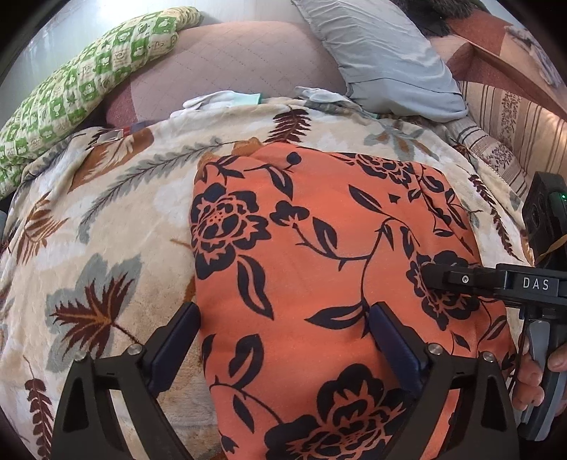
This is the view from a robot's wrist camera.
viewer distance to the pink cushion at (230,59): 30.0cm
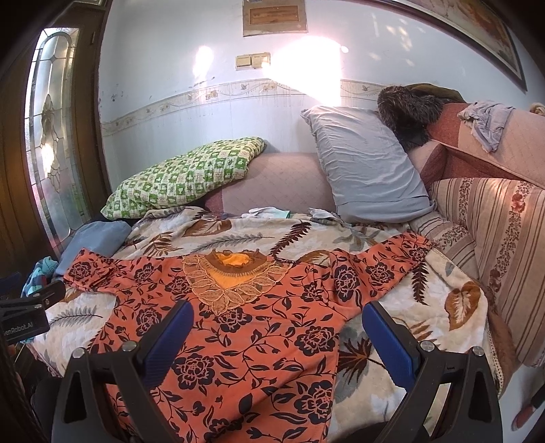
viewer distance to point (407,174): 63.1cm
